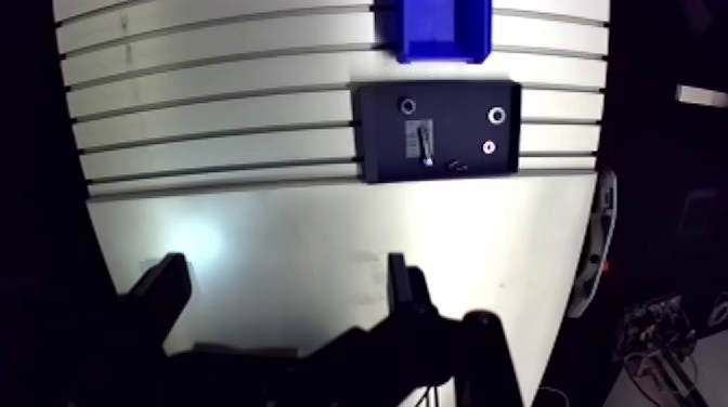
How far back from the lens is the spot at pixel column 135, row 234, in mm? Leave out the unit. 577
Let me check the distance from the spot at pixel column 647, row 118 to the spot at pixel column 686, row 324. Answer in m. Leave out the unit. 1.231
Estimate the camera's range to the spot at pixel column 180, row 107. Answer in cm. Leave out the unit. 50.9
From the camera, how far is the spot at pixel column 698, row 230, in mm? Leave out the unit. 1769
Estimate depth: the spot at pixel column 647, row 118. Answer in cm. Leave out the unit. 148.3
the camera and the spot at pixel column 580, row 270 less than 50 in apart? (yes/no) Yes
